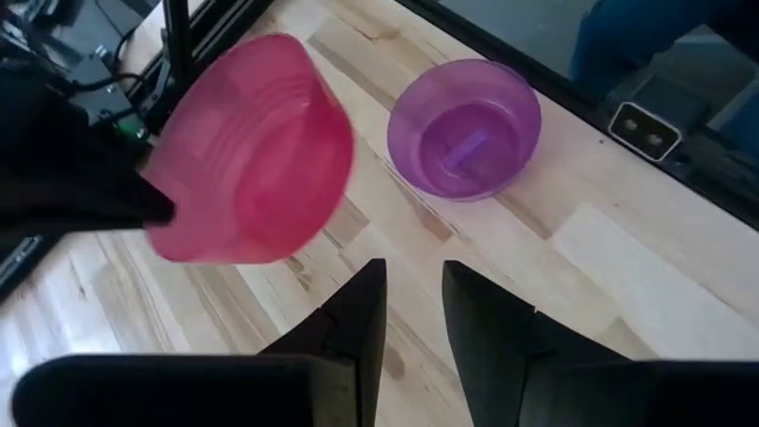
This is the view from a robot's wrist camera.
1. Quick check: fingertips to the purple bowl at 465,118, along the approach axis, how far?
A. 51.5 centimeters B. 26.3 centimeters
B
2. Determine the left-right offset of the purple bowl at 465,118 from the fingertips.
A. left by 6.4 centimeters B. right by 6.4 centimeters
B
